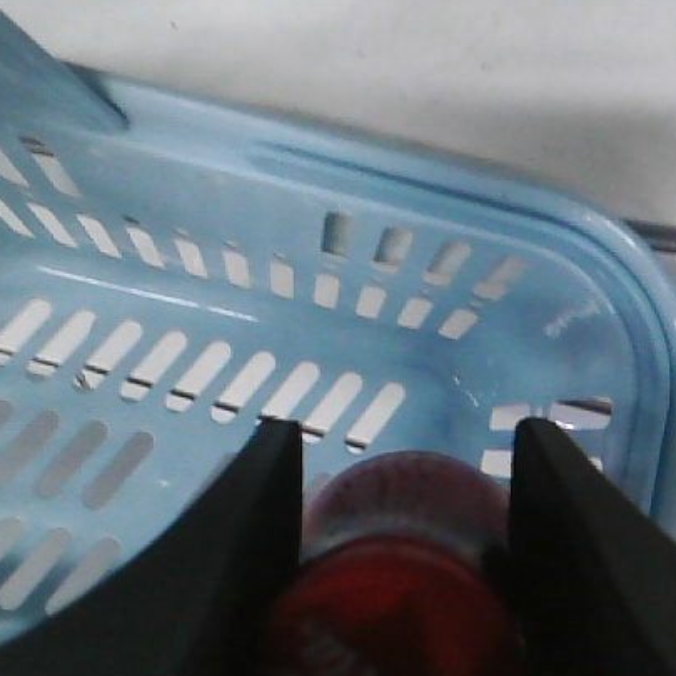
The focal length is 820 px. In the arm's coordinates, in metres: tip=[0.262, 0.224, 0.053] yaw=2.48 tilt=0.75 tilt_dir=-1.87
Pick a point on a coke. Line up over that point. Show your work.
Coke: pixel (398, 591)
Going straight down, the gripper lands at: (406, 476)
Gap right in the picture ≈ 0.007 m
Gap up in the picture ≈ -0.014 m
Picture right, in the arm's axes = (cos(yaw), sin(yaw)) = (cos(2.48), sin(2.48)) = (-0.789, 0.614)
Picture up, in the arm's axes = (-sin(yaw), cos(yaw)) = (-0.614, -0.789)
Move = gap right · picture right + gap up · picture up = 0.007 · (-0.789, 0.614) + (-0.014) · (-0.614, -0.789) = (0.003, 0.015) m
New position = tip + move = (0.262, 0.224) + (0.003, 0.015) = (0.265, 0.239) m
Distance to move = √(0.003² + 0.015²) = 0.015 m
Already lined up (within 0.02 m)? 0.015 < 0.02, so yes
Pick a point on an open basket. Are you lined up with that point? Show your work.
Open basket: pixel (608, 292)
Going straight down, the gripper lands at: (406, 476)
Gap right in the picture ≈ 0.028 m
Gap up in the picture ≈ 0.041 m
Picture right, in the arm's axes = (cos(yaw), sin(yaw)) = (cos(2.48), sin(2.48)) = (-0.789, 0.614)
Picture up, in the arm's axes = (-sin(yaw), cos(yaw)) = (-0.614, -0.789)
Move = gap right · picture right + gap up · picture up = 0.028 · (-0.789, 0.614) + 0.041 · (-0.614, -0.789) = (-0.047, -0.015) m
New position = tip + move = (0.262, 0.224) + (-0.047, -0.015) = (0.215, 0.209) m
Distance to move = √((-0.047)² + (-0.015)²) = 0.049 m
Lined up (within 0.02 m)? 0.049 ≥ 0.02, so no
